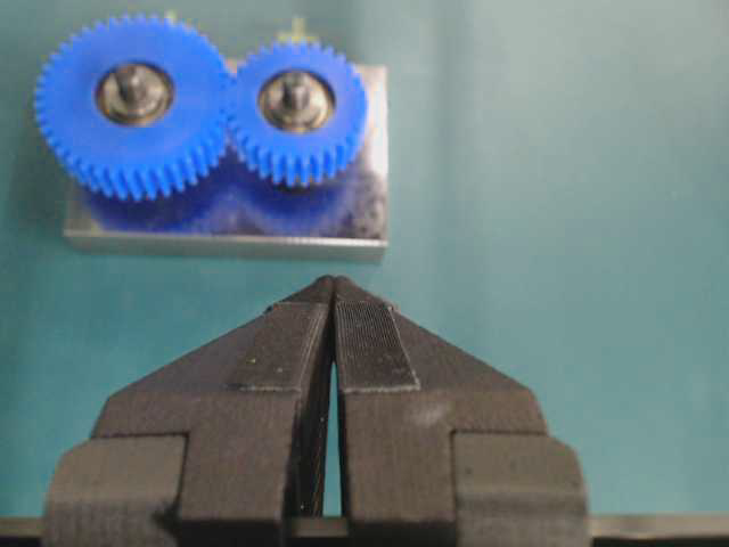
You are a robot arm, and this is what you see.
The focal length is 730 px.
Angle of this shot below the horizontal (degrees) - 68 degrees
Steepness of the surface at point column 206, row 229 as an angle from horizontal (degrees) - 4 degrees
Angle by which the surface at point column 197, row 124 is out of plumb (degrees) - 89 degrees
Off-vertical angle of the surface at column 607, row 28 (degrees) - 90 degrees
